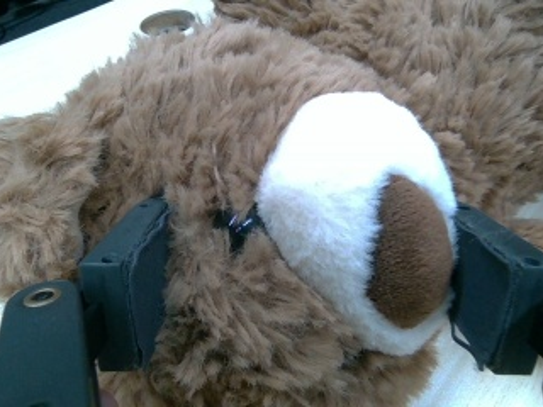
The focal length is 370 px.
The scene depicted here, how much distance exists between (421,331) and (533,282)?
2.6cm

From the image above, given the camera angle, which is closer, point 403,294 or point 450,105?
point 403,294

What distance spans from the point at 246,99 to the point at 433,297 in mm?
63

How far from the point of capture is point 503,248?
0.073m

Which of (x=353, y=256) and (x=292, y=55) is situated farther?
(x=292, y=55)

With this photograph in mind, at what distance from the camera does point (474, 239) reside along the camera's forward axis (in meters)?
0.078

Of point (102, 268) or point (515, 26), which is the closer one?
point (102, 268)

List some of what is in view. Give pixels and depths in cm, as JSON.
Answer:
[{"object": "white muzzle", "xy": [350, 204], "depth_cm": 7.9}]

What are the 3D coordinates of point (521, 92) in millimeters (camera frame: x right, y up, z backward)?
(85, 38, -125)

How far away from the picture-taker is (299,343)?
0.270 ft

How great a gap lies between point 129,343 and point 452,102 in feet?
0.385

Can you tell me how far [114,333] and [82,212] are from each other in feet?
0.132

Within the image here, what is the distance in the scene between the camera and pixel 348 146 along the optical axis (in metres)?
0.082

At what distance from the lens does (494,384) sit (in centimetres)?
13.8

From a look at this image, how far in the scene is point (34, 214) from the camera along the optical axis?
8.6 centimetres

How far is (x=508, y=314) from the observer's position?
0.068 m

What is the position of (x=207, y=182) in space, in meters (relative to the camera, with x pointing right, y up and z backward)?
(-0.015, 0.005, -0.090)

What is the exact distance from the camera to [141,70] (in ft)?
0.321
